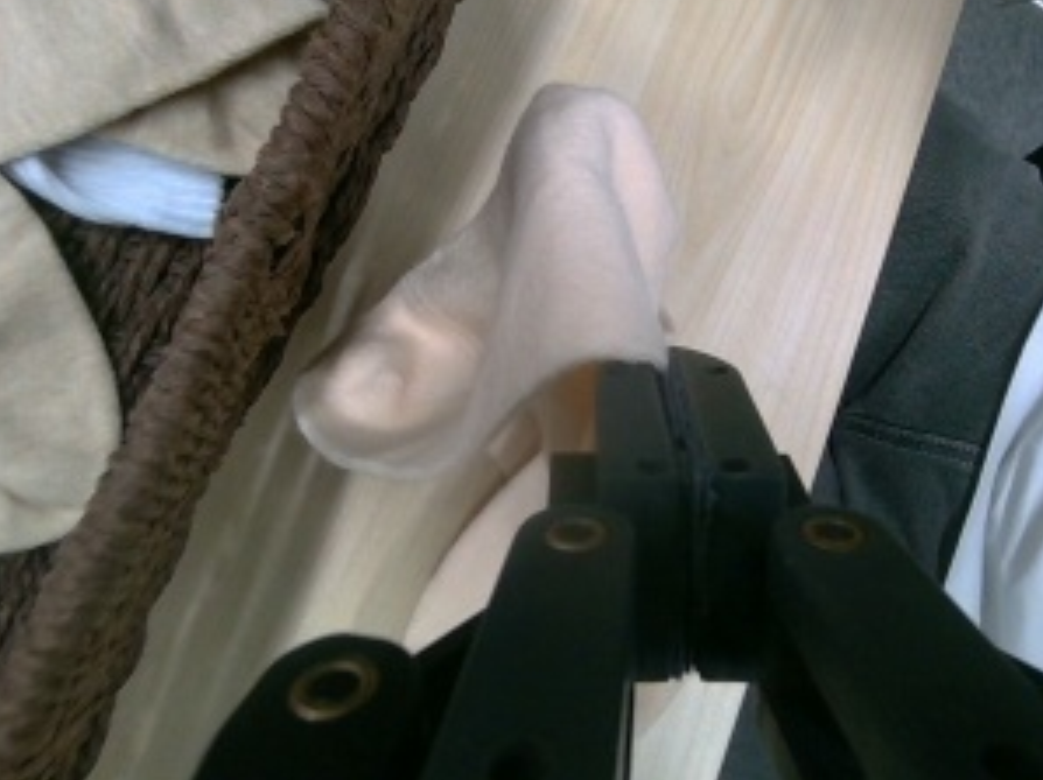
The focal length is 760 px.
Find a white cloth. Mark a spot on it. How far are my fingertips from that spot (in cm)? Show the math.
Where the fingertips would meet: pixel (653, 414), depth ≈ 11.4 cm
White cloth: pixel (117, 183), depth ≈ 18.8 cm
Forward = object depth − fingertip depth = 18.8 − 11.4 = 7.4 cm
Right of the fingertips ≈ -12.7 cm
Down from the fingertips ≈ -5.3 cm
Distance = √(forward² + right² + down²) = √(7.4² + (-12.7)² + (-5.3)²) = 15.6 cm
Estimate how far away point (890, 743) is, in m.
0.049
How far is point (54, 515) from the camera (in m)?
0.181
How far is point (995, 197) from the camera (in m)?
0.363
